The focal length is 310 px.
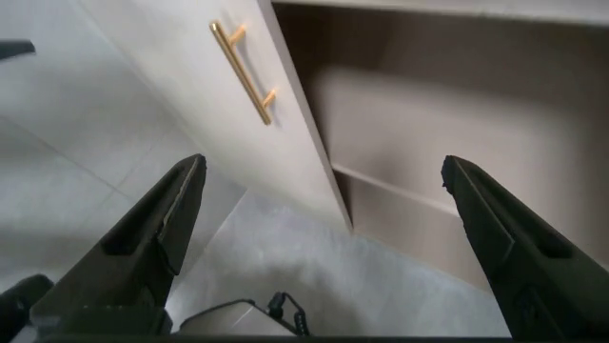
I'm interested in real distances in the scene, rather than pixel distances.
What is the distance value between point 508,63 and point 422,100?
0.160 metres

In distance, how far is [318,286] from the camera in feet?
2.715

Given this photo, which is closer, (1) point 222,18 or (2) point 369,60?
(1) point 222,18

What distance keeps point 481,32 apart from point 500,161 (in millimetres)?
285

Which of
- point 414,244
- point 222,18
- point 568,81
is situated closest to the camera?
point 222,18

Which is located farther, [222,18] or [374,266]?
[374,266]

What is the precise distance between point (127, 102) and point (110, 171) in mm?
156

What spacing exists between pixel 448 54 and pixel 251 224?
706 mm

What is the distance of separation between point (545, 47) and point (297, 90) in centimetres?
45.9

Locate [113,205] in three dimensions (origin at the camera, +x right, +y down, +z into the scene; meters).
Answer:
(-0.435, 0.078, 0.718)

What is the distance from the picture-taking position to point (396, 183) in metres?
0.470

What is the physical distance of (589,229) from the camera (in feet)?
1.211

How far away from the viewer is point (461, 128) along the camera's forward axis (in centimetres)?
48.9

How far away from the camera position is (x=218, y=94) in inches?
19.54

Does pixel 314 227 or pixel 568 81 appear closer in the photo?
pixel 568 81

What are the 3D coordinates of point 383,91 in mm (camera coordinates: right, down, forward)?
(148, -145, 569)

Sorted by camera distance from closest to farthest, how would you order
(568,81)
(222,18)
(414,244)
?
(222,18), (568,81), (414,244)

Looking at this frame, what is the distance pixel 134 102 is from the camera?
2.214 ft

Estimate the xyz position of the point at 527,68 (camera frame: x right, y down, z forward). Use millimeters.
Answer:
(376, -172, 514)

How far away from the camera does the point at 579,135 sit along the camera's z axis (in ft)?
1.415

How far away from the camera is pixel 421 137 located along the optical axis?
49.9cm

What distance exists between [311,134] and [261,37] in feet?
0.529

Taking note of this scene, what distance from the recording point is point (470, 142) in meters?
0.472
